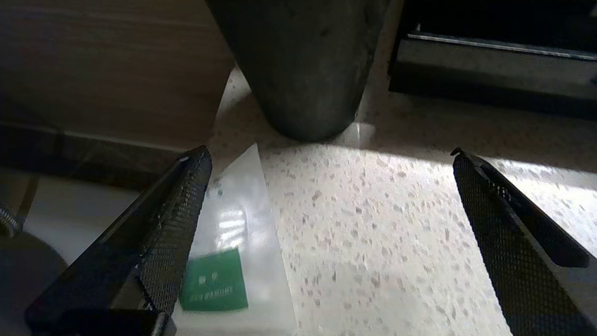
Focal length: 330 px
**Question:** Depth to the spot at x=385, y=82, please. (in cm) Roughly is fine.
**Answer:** 21 centimetres

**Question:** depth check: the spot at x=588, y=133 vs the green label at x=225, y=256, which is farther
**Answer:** The spot at x=588, y=133

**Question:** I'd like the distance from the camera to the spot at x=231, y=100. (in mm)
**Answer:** 213 millimetres

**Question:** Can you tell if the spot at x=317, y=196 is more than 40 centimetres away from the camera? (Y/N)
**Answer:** N

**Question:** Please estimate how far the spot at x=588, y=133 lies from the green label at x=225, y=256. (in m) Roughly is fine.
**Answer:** 0.21 metres

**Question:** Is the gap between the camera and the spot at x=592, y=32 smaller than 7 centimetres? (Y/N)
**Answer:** N

